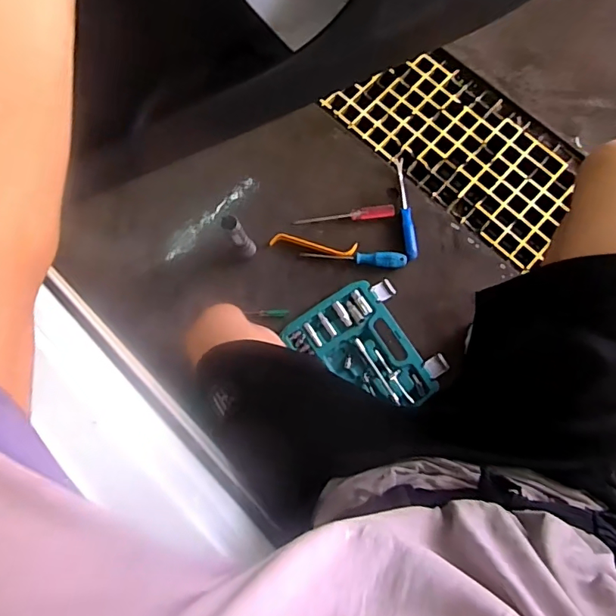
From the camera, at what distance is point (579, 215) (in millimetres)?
467

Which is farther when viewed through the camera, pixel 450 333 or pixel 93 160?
pixel 450 333

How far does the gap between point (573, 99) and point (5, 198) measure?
1.099 meters

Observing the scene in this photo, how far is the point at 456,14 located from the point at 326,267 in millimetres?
516

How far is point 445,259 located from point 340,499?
0.551m

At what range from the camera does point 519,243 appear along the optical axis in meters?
0.929

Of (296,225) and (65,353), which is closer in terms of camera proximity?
(65,353)

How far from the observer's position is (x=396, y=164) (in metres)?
0.976

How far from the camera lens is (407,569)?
0.935 ft

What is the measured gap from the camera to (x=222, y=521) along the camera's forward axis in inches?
23.03

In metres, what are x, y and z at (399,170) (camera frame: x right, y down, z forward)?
(0.190, -0.283, 0.973)

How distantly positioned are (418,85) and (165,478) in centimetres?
88.9

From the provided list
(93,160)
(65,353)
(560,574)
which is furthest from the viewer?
(65,353)

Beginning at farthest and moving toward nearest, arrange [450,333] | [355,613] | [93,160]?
[450,333] → [93,160] → [355,613]

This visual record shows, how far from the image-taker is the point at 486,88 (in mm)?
1007

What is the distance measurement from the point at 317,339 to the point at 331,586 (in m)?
0.630

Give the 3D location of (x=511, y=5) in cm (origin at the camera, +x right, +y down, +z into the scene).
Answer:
(23.8, -35.2, 53.1)

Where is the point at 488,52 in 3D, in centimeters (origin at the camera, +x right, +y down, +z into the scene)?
(38.9, -55.1, 99.2)

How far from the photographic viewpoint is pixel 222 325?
2.595 ft

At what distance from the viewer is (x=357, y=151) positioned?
99.1 cm

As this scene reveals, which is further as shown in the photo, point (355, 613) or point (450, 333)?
point (450, 333)

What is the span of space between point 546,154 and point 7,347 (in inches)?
40.70

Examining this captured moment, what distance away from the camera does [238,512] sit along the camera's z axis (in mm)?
601
